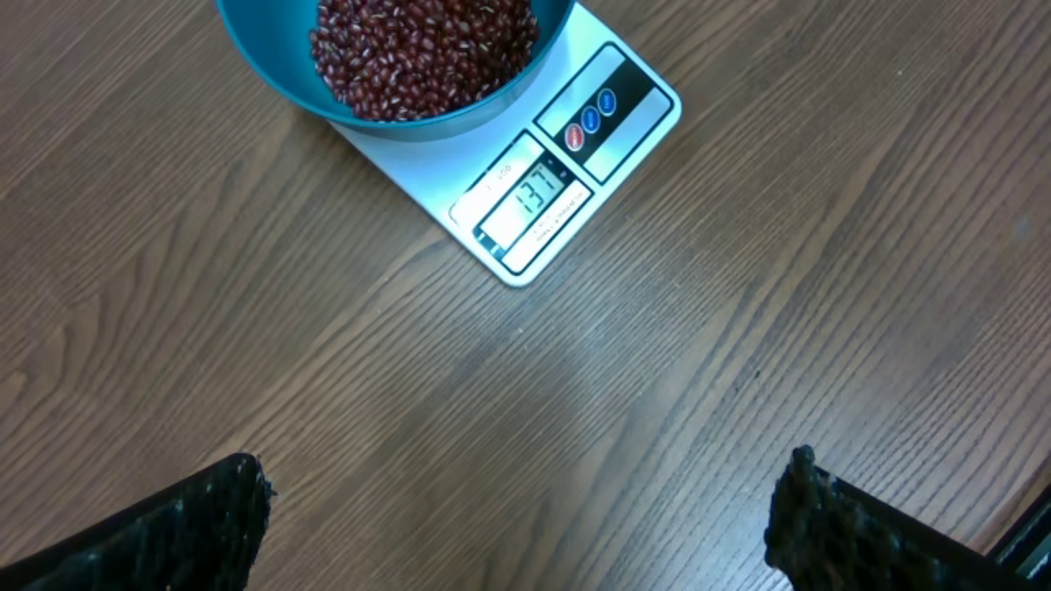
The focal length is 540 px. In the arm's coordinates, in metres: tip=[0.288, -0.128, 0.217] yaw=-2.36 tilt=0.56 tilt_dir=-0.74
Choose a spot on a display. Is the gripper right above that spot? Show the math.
Display: at (542, 186)
Where the gripper would land: (536, 393)
Gap right in the image ≈ 0.002 m
Gap up in the image ≈ 0.121 m
Image right, in the arm's axes = (cos(yaw), sin(yaw)) = (cos(-2.36), sin(-2.36)) = (-0.710, -0.704)
Image up, in the arm's axes = (-sin(yaw), cos(yaw)) = (0.704, -0.710)
Move = gap right × image right + gap up × image up = 0.002 × (-0.710, -0.704) + 0.121 × (0.704, -0.710) = (0.084, -0.087) m
New position = tip + move = (0.288, -0.128) + (0.084, -0.087) = (0.372, -0.215) m
Distance to move = √(0.084² + (-0.087)²) = 0.121 m
Lined up (within 0.02 m)? 0.121 ≥ 0.02, so no
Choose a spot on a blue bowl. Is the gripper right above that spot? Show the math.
Blue bowl: at (268, 25)
Where the gripper would land: (536, 393)
Gap right in the image ≈ -0.134 m
Gap up in the image ≈ 0.182 m
Image right, in the arm's axes = (cos(yaw), sin(yaw)) = (cos(-2.36), sin(-2.36)) = (-0.710, -0.704)
Image up, in the arm's axes = (-sin(yaw), cos(yaw)) = (0.704, -0.710)
Move = gap right × image right + gap up × image up = -0.134 × (-0.710, -0.704) + 0.182 × (0.704, -0.710) = (0.223, -0.035) m
New position = tip + move = (0.288, -0.128) + (0.223, -0.035) = (0.511, -0.163) m
Distance to move = √(0.223² + (-0.035)²) = 0.226 m
Lined up (within 0.02 m)? 0.226 ≥ 0.02, so no
